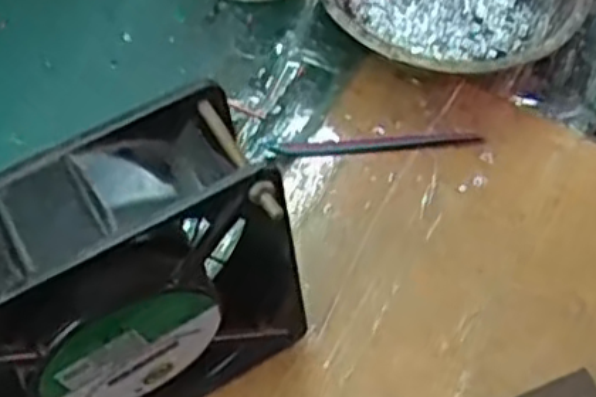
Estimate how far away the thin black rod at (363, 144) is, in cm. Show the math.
Opposite edges: (272, 153), (483, 137)
Real size: about 9.5 cm
Size in the image = sqrt((483 - 272)^2 + (153 - 137)^2) = 212 px
Focal length: about 870 px
Depth = focal length * real size / size in the image = 870 * 9.5 / 212 = 39.0 cm
